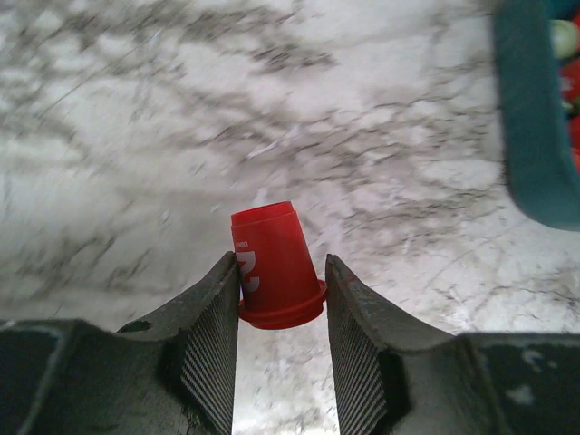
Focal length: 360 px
Does the point at (x=380, y=19) lie beyond 20 cm of the camera? Yes or no?
Yes

Does the point at (x=507, y=323) lie beyond 10 cm of the camera? Yes or no?
Yes

Does the point at (x=105, y=35) lie beyond 40 cm of the camera? Yes or no?
No

